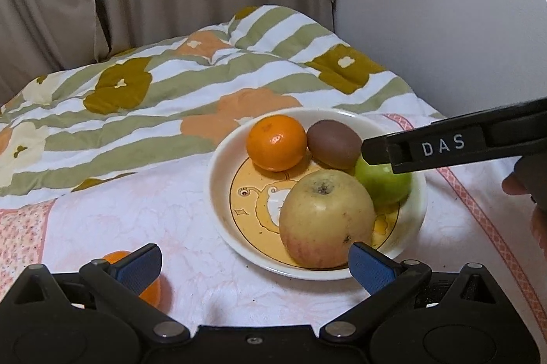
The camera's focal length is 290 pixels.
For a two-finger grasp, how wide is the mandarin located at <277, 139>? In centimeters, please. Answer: roughly 5.8 cm
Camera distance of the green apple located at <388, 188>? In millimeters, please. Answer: roughly 226 mm
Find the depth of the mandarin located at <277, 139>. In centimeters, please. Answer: roughly 26.9 cm
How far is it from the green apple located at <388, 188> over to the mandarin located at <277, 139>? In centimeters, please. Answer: roughly 11.0 cm
